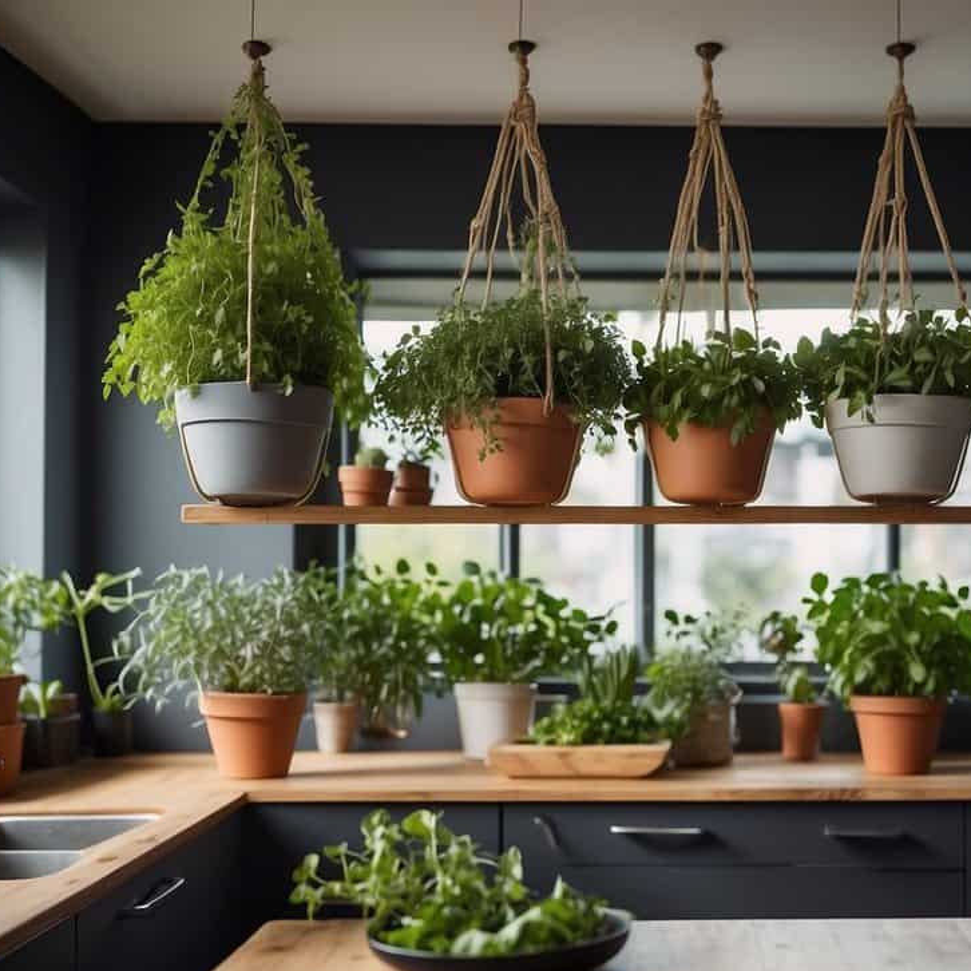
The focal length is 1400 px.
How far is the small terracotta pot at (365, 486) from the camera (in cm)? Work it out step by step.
Edges: (337, 483), (392, 483)
Actual span ≈ 12.5 cm
Span in pixels = 392 - 337 = 55 px
Depth = focal length · actual span / span in pixels = 1400 · 12.5 / 55 = 318.2 cm
